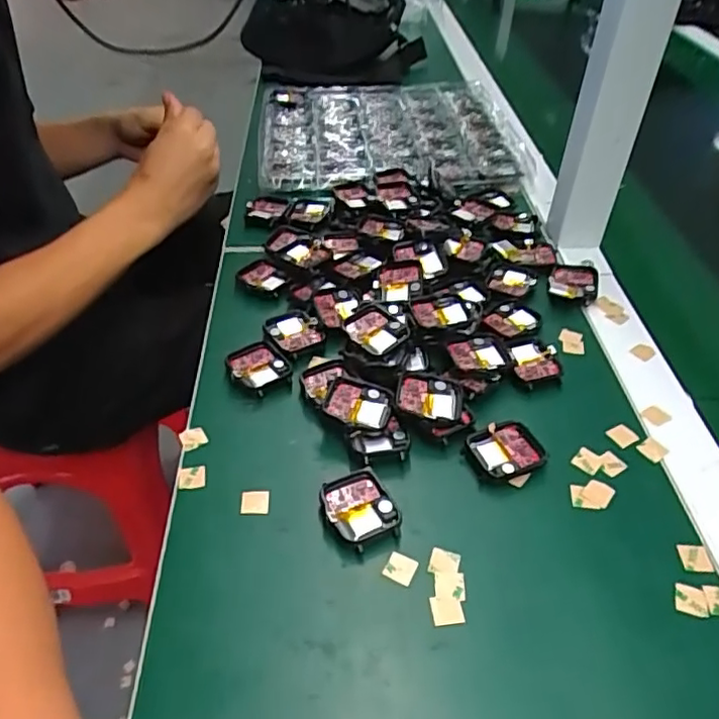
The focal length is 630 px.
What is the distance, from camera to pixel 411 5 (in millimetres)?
1027

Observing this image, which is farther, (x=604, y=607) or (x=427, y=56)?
(x=427, y=56)

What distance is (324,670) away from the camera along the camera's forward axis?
0.297 metres

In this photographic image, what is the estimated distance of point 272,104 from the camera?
30.29 inches

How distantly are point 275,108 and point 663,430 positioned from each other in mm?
591

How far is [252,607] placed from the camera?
0.320m

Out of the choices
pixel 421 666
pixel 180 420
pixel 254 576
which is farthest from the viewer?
pixel 180 420

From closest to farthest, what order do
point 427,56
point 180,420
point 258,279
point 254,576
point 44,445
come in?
1. point 254,576
2. point 258,279
3. point 44,445
4. point 427,56
5. point 180,420

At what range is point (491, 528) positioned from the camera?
356 mm

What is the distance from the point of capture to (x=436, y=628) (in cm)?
31.0

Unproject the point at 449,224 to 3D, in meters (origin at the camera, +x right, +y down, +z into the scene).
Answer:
(0.081, -0.120, 0.558)

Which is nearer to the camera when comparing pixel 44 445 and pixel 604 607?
pixel 604 607

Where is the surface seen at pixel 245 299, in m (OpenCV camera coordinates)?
(-0.091, -0.048, 0.499)

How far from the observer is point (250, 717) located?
0.280 meters

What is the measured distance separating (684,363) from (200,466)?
0.693 metres

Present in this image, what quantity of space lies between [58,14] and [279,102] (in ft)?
0.880

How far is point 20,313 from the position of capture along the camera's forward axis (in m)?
0.509

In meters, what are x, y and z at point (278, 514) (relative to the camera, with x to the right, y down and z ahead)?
(-0.047, 0.090, 0.361)

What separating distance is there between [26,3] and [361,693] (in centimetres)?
82.5

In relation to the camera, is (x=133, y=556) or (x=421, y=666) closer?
(x=421, y=666)

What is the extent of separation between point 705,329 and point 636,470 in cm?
50.8

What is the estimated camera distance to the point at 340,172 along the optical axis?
0.635m

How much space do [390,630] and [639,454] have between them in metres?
0.196
